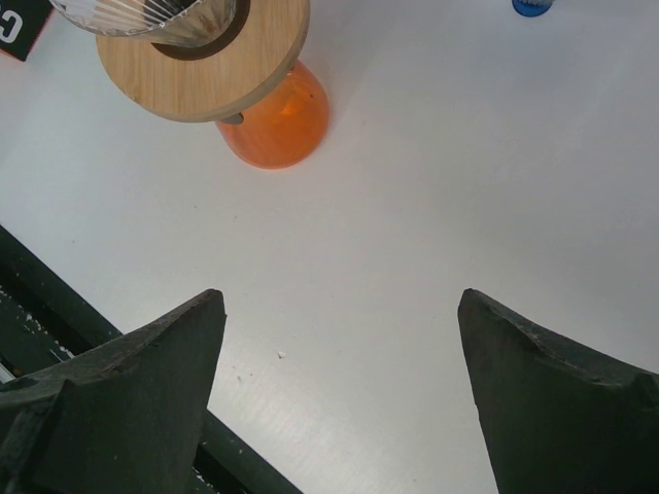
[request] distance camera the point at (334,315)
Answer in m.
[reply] About 0.343 m.
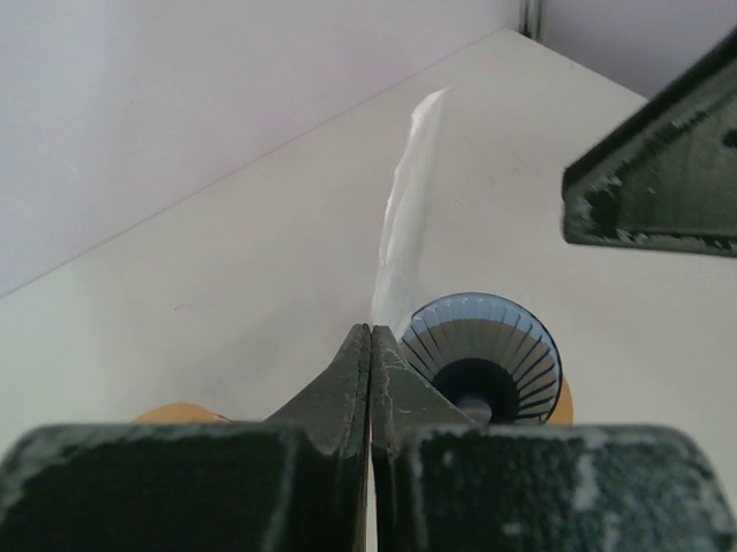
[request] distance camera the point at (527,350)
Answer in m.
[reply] About 0.289 m.
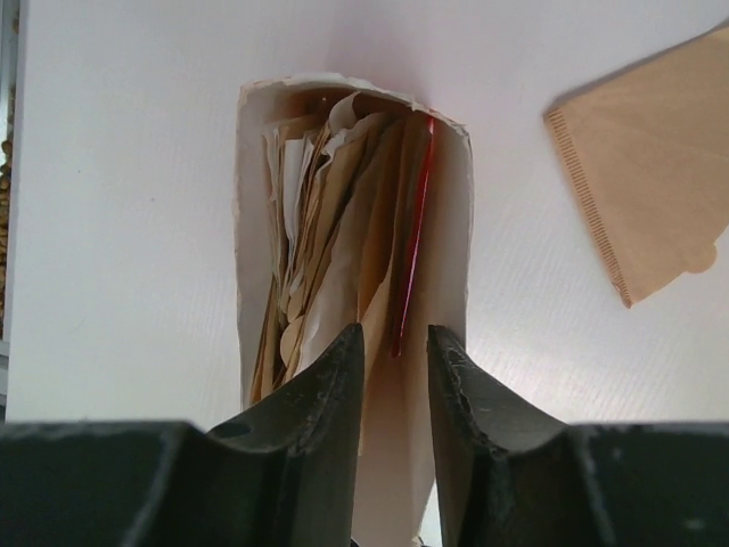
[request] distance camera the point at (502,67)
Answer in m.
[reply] About 0.225 m.
